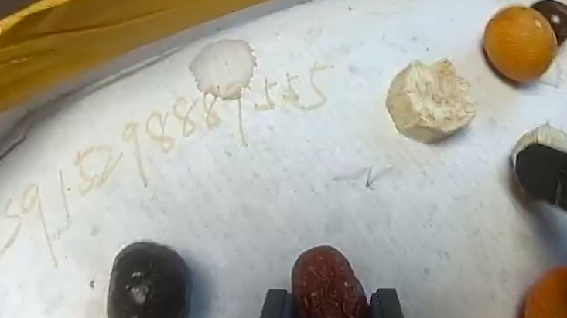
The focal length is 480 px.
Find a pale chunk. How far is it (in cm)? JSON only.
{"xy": [430, 109], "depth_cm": 15.5}
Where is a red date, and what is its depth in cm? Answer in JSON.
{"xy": [329, 300], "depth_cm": 11.7}
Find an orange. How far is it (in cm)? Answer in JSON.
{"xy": [520, 45], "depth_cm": 17.3}
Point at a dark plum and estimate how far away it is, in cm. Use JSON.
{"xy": [148, 291], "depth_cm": 10.4}
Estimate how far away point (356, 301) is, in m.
0.118
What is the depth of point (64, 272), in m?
0.115
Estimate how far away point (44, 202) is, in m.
0.120
